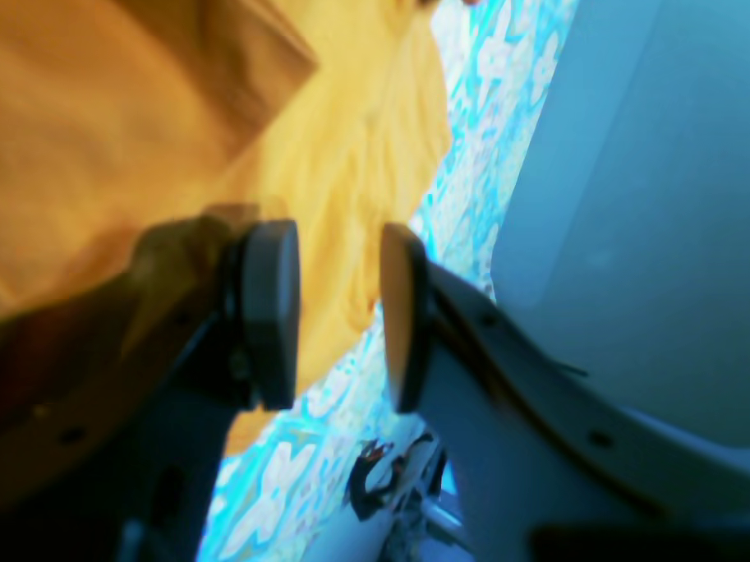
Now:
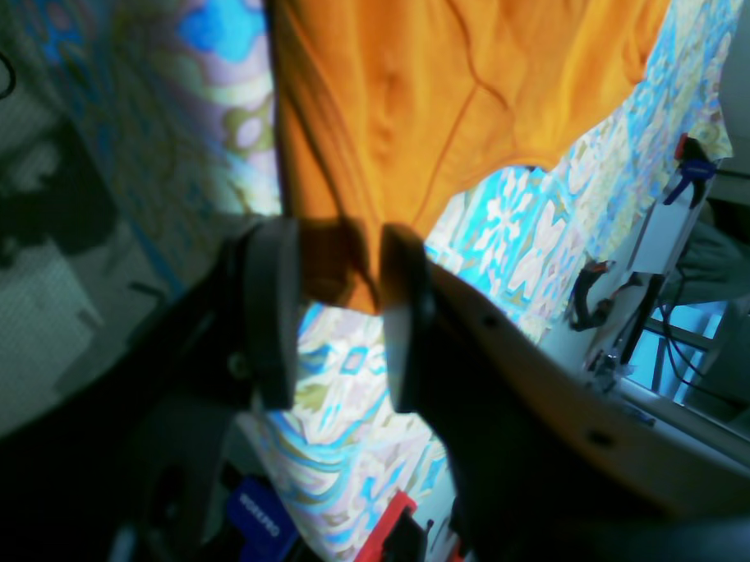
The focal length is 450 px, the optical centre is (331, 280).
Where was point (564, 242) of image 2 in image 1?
[320, 457]
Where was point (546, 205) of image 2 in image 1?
[276, 450]
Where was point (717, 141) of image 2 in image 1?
hidden
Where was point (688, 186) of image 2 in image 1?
hidden
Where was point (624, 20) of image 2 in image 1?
[335, 285]
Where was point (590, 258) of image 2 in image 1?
[368, 442]
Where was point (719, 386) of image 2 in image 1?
hidden
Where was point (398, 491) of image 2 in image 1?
out of view
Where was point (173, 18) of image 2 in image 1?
moved
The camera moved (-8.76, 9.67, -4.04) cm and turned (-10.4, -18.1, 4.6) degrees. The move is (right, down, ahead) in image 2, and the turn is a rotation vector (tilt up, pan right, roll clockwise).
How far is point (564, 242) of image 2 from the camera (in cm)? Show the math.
Same point in image 1: (320, 457)
Lens distortion: small
Corrected for the turn = (320, 457) rotated by (10.4, 18.1, -4.6) degrees = (474, 368)
Disparity in y = 368 − 242 = 126 px
Pixels from centre = 368 − 280 = 88 px
Depth = (focal length × move down − pixels from centre × move ahead) / disparity = (450 × 9.67 − 88 × (-4.04)) / 126 = (4351.5 − (-355.52)) / 126 = 4707.02 / 126 = 37.4 cm
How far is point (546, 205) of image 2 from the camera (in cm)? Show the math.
Same point in image 1: (276, 450)
Lens distortion: small
Corrected for the turn = (276, 450) rotated by (10.4, 18.1, -4.6) degrees = (429, 361)
Disparity in y = 361 − 205 = 156 px
Pixels from centre = 361 − 280 = 81 px
Depth = (focal length × move down − pixels from centre × move ahead) / disparity = (450 × 9.67 − 81 × (-4.04)) / 156 = (4351.5 − (-327.24)) / 156 = 4678.74 / 156 = 30.0 cm
